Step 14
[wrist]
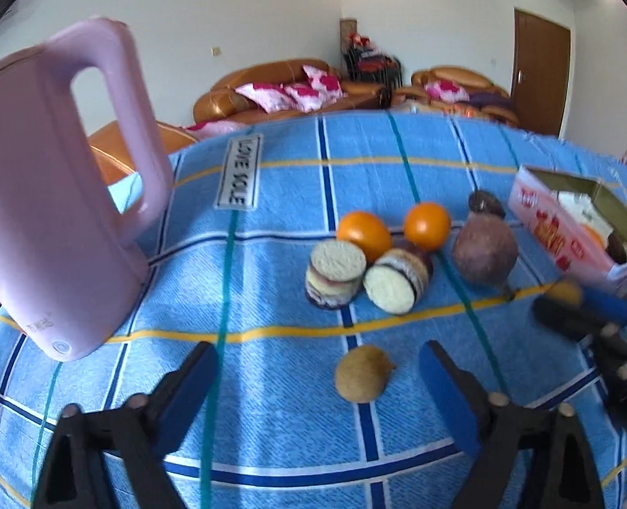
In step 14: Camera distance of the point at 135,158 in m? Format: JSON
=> {"result_m": 0.141}
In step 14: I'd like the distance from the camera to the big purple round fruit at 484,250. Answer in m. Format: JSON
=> {"result_m": 0.138}
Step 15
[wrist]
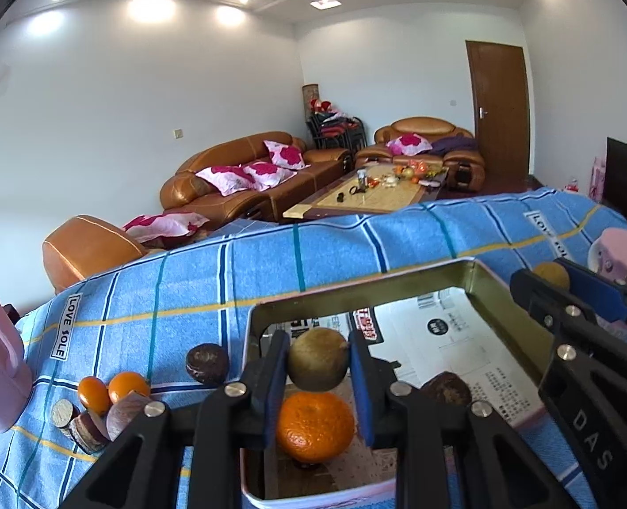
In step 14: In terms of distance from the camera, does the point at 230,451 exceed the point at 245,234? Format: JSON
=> {"result": false}
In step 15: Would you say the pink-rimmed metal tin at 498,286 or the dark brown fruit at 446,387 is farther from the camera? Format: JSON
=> {"result": "pink-rimmed metal tin"}
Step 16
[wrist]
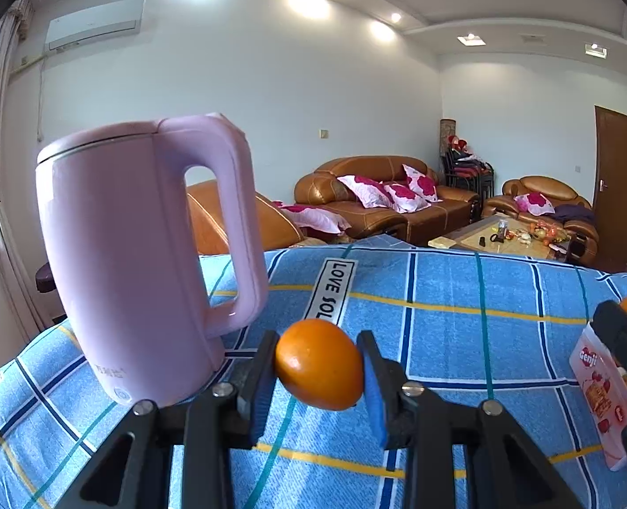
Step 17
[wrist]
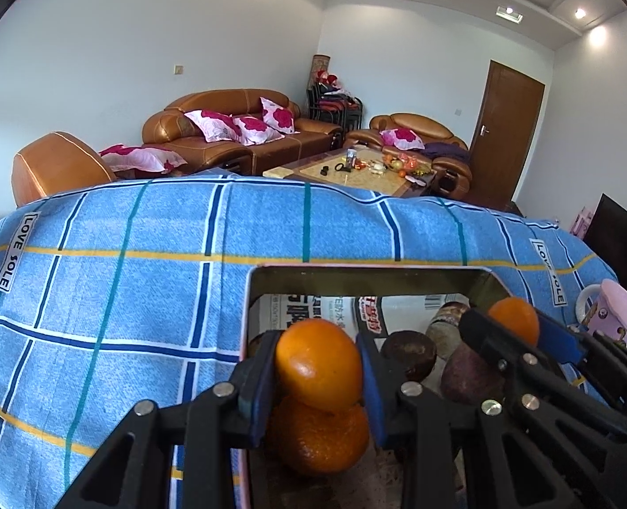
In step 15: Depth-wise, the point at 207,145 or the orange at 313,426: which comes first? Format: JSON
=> {"result": "orange at 313,426"}
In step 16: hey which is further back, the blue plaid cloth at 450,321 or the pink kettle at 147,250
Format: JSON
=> {"result": "blue plaid cloth"}
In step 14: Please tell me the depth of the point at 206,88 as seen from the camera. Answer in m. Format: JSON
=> {"result_m": 1.965}
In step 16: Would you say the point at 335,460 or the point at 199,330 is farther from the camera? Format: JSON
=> {"result": "point at 199,330"}
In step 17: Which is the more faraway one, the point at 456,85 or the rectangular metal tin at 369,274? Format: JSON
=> {"result": "point at 456,85"}
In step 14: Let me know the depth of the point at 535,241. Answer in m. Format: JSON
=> {"result_m": 0.189}
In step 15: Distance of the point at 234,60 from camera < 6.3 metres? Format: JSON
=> {"result": true}
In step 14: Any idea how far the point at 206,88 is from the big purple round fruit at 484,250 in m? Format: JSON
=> {"result_m": 2.594}
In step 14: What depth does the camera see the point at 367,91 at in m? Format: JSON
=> {"result_m": 2.715}
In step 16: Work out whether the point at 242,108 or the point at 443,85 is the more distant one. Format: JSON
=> {"result": "point at 443,85"}
